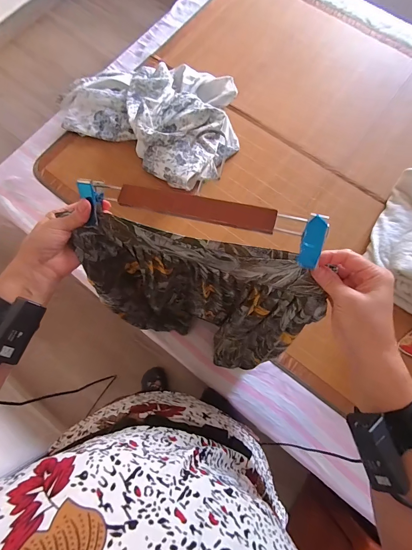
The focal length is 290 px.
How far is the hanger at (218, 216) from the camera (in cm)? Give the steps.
Opposite edges: (79, 195), (324, 244)
Physical span ≈ 30.8 cm
Apparent span = √((324 − 79)² + (244 − 195)²) = 250 px
Depth = focal length × physical span ÷ apparent span = 290 × 30.8 ÷ 250 = 35.7 cm
